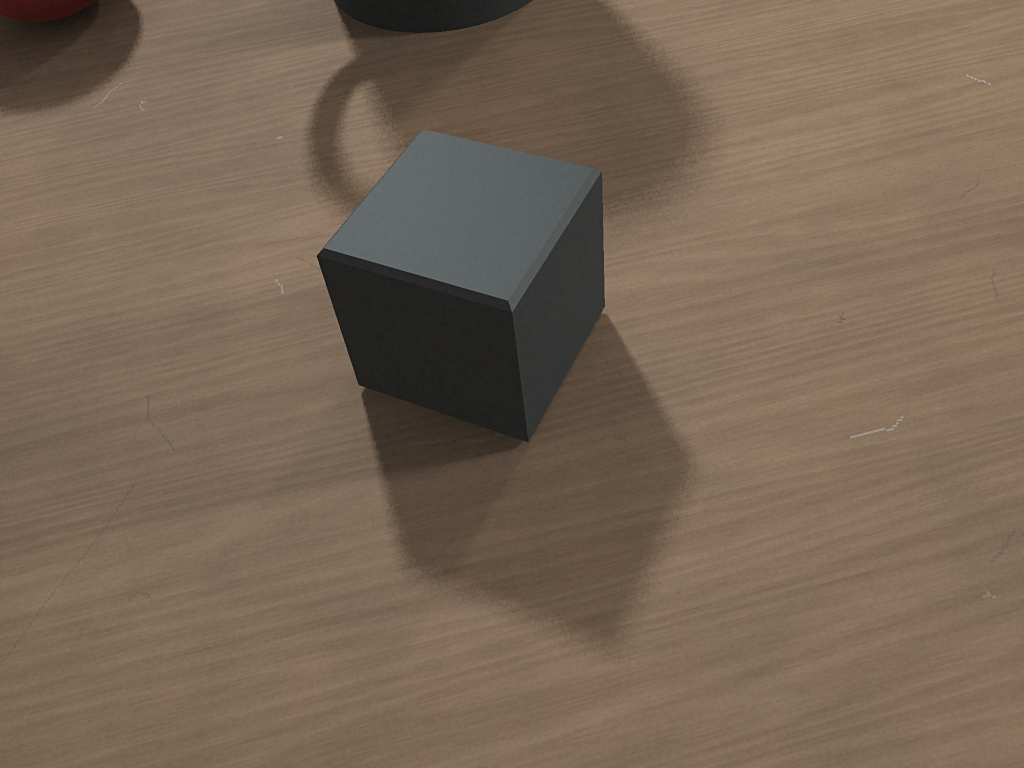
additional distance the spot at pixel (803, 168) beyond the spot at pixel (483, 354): 3.0 inches.
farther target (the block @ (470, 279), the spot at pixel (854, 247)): The spot at pixel (854, 247).
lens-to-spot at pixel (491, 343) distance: 8.4 inches.
